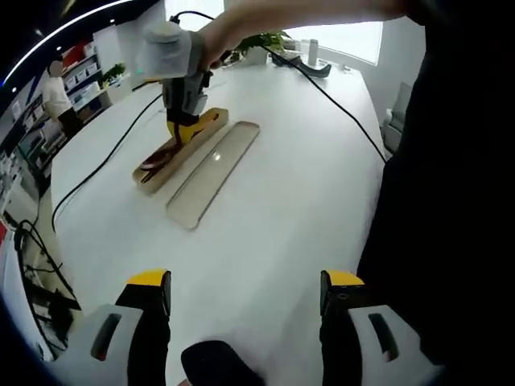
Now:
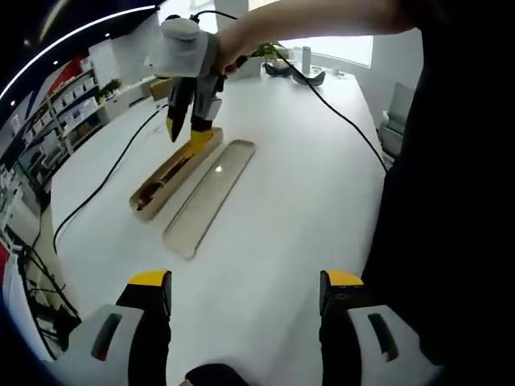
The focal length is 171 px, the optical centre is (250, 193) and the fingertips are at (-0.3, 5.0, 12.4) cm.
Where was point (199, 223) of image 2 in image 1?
[203, 196]
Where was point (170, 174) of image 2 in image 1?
[172, 152]
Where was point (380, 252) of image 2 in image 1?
[376, 246]
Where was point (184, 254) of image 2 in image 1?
[187, 225]
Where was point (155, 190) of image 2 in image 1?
[159, 165]
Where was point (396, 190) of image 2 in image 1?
[393, 183]
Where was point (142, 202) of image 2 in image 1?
[145, 176]
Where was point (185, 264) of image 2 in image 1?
[188, 234]
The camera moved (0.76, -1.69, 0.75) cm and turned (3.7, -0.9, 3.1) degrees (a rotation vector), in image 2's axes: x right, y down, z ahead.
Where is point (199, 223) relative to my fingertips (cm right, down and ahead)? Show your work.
Match in image 1: (203, 196)
Lens distortion: too large to triangulate
Depth ≈ 22.6 cm
Right of the camera ≈ -7.0 cm
Down from the camera ≈ 4.1 cm
Offset = (right, down, depth) - fingertips = (-7.0, 4.1, 22.6) - (-0.3, 5.0, 12.4) = (-6.7, -0.9, 10.2) cm
Would closing now pinch that exact spot? no
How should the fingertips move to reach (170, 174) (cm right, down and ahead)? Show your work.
Match in image 1: (172, 152)
Lens distortion: small
With the camera's turn undone = (172, 152) rotated by (-3.7, 0.9, -3.1) degrees = (174, 168)
Disparity in y = 168 - 174 = -6 px, too small to triangulate
Depth ≈ 28.3 cm
Right of the camera ≈ -14.5 cm
Down from the camera ≈ -3.5 cm
Offset = (right, down, depth) - fingertips = (-14.5, -3.5, 28.3) - (-0.3, 5.0, 12.4) = (-14.2, -8.5, 15.9) cm
Would closing now pinch that exact spot? no
